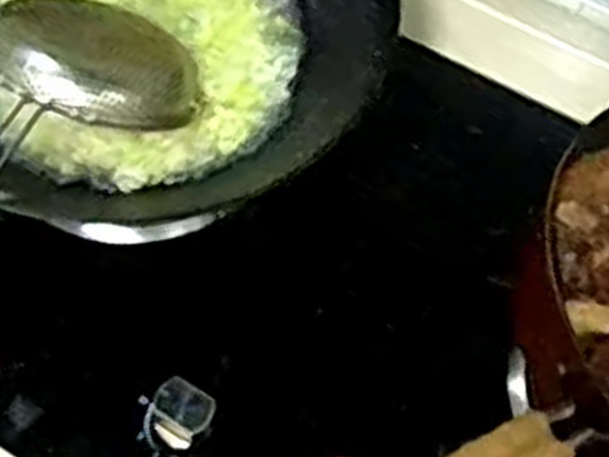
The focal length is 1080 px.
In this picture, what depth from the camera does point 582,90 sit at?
2.824 feet

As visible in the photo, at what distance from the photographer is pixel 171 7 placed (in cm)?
77.7

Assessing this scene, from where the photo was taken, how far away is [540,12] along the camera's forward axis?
86.7 centimetres

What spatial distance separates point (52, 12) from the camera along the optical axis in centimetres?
73.5

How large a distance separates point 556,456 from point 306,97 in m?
0.302

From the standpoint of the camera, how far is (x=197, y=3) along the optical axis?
2.556 feet

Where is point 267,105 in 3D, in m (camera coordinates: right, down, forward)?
(-0.025, -0.085, 0.737)

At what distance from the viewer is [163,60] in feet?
2.390

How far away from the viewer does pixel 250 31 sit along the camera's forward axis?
0.764m

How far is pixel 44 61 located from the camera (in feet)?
2.253

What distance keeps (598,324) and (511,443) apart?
0.133 m

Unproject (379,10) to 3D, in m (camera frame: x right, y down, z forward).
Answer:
(0.051, -0.148, 0.725)

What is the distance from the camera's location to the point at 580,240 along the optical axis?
662 millimetres

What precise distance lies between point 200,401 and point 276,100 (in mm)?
207

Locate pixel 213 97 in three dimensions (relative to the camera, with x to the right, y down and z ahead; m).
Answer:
(-0.062, -0.090, 0.735)
